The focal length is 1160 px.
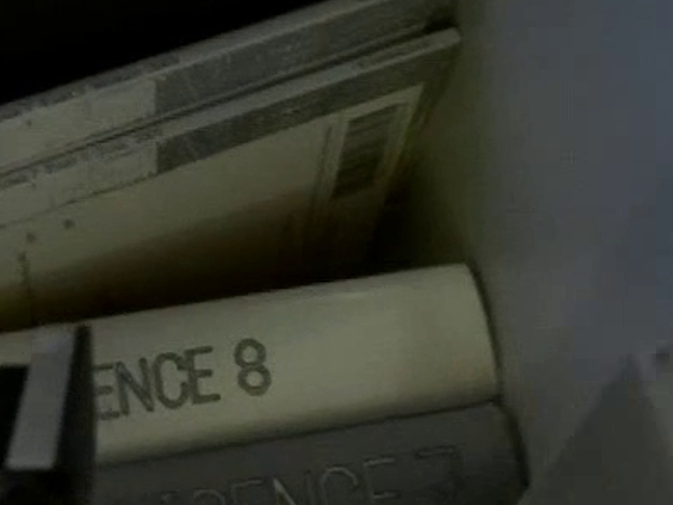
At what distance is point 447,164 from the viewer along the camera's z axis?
0.356 metres

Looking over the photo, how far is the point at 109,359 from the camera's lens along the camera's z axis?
309 millimetres

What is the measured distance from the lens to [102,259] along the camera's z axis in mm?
340

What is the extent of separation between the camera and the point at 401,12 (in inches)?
12.94

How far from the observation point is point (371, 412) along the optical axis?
314 mm

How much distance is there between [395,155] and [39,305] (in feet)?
0.401

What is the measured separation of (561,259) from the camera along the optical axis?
0.922 ft

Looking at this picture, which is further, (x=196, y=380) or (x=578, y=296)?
(x=196, y=380)

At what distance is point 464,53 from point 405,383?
0.094 metres

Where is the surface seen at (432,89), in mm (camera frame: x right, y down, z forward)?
(28, -49, 353)

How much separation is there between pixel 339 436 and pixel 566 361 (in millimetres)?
63

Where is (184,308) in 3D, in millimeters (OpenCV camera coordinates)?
(-42, 15, 319)

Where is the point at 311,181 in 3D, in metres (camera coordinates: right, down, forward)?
(-0.008, -0.022, 0.362)

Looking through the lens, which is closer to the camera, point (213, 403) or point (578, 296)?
point (578, 296)

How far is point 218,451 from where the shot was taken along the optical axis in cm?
30.2

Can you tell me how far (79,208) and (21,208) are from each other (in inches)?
0.70

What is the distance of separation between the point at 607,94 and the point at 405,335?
10.0cm

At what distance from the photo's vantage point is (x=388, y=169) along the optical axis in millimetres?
382

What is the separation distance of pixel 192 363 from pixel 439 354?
0.067 metres

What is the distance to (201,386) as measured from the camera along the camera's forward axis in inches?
12.20
